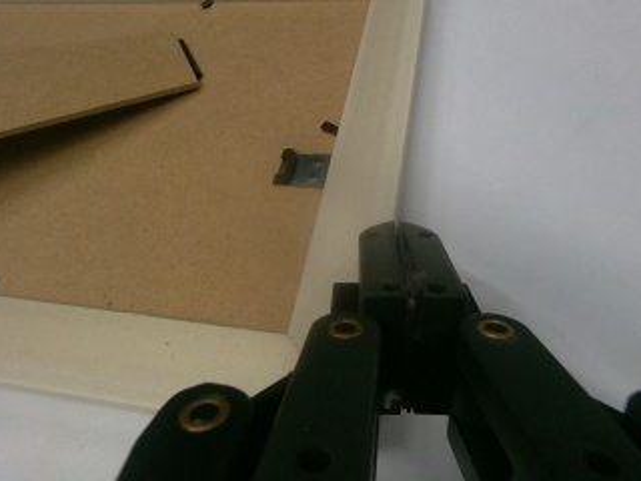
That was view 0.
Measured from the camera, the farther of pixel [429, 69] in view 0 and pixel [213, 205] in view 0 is pixel [429, 69] in view 0.
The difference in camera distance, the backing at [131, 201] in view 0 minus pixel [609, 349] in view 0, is 2.0 in.
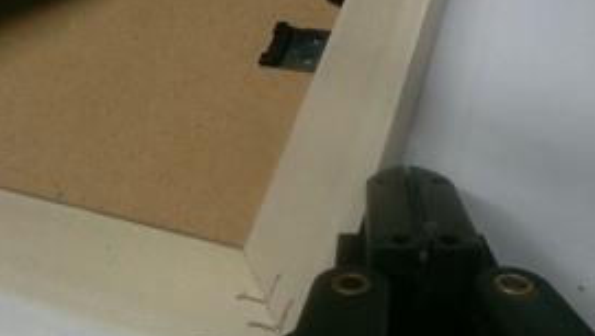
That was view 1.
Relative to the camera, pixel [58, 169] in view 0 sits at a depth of 7.0 in.
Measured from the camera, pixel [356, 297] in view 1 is 2.6 in away.
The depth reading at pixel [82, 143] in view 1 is 6.4 in.
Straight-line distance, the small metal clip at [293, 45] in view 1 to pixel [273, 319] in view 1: 3.6 in.
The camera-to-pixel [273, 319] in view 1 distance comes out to 3.8 in.
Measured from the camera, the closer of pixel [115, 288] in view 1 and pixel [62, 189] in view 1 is pixel [115, 288] in view 1.
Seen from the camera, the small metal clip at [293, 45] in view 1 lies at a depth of 6.2 in.
